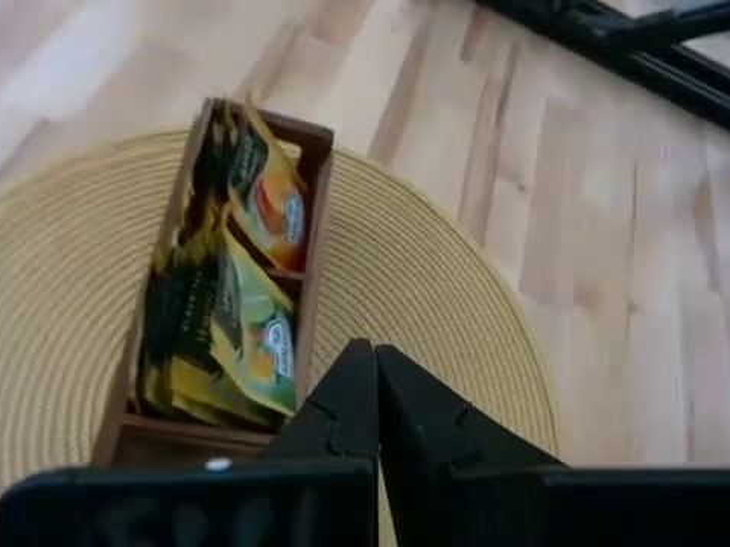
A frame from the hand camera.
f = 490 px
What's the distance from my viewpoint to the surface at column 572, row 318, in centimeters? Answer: Roughly 34.9 cm.
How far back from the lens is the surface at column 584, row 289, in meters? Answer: Roughly 0.364 m.
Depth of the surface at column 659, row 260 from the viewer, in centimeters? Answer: Roughly 40.5 cm.
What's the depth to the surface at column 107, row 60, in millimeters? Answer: Roughly 314 mm.
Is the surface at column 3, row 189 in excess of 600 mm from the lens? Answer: No.
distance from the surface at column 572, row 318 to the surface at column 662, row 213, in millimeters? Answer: Roughly 161 mm.
